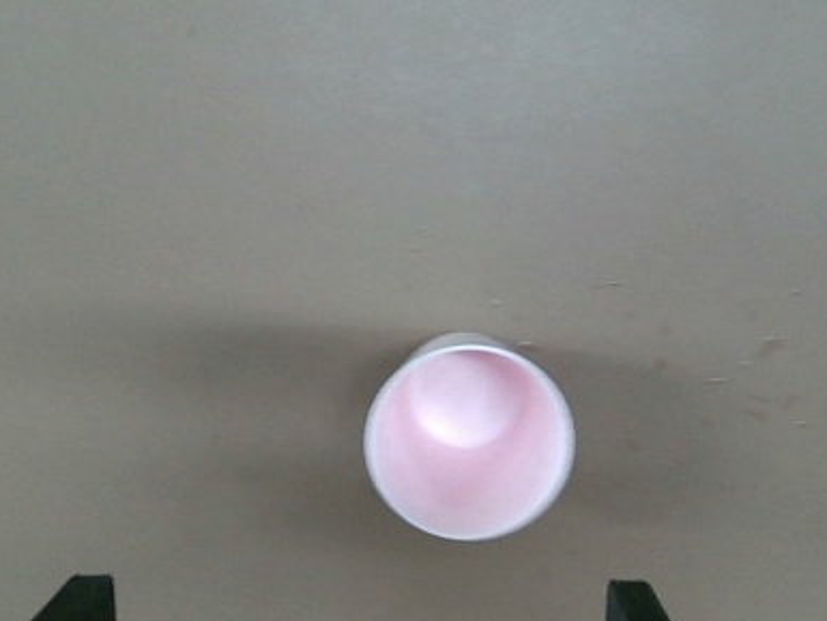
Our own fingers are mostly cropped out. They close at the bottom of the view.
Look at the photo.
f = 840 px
whats the distance gripper tips -> the cup at (x=471, y=435)
In centimetres, please.
23.0 cm.
